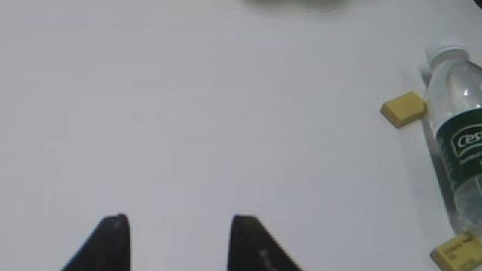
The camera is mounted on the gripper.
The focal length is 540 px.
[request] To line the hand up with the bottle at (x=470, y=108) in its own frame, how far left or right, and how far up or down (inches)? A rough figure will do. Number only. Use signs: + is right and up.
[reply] 9, -3
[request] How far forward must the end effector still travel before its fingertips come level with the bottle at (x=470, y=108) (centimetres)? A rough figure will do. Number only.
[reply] 27
